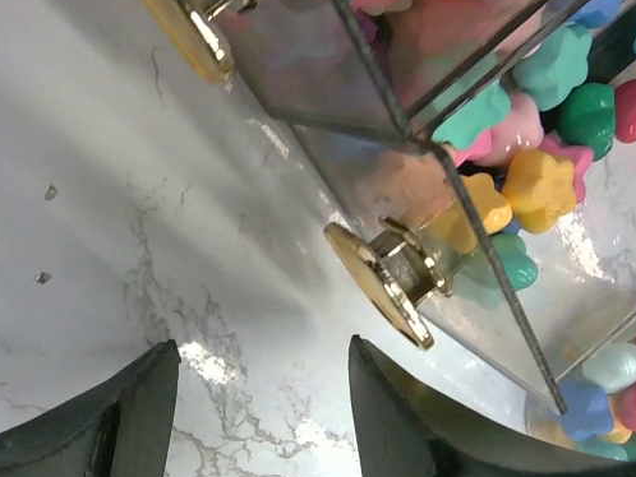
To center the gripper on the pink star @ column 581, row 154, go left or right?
right
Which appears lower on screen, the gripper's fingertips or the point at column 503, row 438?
the point at column 503, row 438
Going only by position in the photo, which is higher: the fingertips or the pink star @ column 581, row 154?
the pink star @ column 581, row 154
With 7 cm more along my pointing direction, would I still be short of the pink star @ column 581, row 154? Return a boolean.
false
